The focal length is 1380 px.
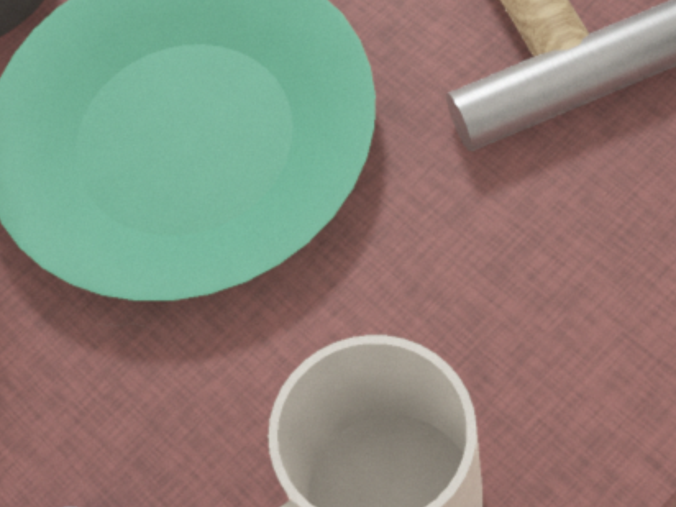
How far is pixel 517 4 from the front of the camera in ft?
1.988

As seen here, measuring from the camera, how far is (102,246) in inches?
23.19

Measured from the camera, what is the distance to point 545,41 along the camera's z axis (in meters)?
0.593

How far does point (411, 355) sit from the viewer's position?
48.2cm

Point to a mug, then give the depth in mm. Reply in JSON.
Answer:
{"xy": [368, 466], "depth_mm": 538}

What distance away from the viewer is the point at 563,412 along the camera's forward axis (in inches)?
21.37

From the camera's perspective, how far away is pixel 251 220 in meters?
0.590

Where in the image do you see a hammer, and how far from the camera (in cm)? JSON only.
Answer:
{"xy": [550, 25], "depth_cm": 59.4}

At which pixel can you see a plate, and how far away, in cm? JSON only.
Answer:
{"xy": [179, 128], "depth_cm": 61.9}
